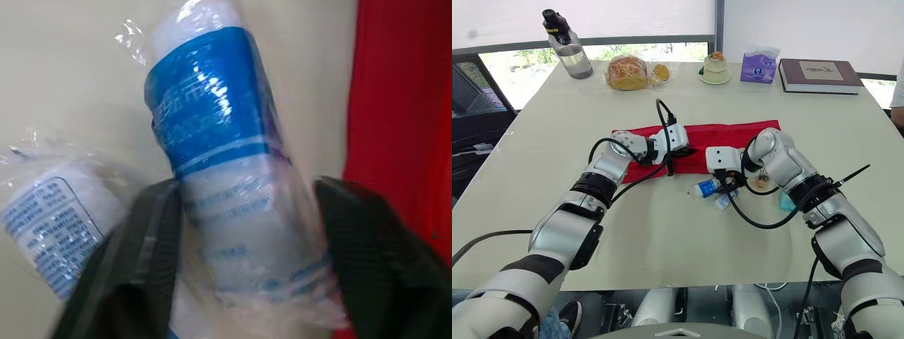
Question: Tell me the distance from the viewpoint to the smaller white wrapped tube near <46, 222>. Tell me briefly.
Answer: Depth: 9.2 centimetres.

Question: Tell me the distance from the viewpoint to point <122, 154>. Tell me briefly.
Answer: Depth: 10.2 centimetres.

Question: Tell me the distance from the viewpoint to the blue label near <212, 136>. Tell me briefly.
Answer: Depth: 9.2 centimetres.

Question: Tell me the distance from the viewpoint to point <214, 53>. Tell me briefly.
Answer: Depth: 9.3 centimetres.

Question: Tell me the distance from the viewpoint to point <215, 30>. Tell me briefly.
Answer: Depth: 9.3 centimetres.

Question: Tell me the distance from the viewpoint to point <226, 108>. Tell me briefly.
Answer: Depth: 9.2 centimetres.

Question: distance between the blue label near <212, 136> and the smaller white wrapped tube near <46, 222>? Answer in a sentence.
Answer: I'd say 5.3 centimetres.

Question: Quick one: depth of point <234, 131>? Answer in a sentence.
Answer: Point <234, 131> sits about 9.1 centimetres away.

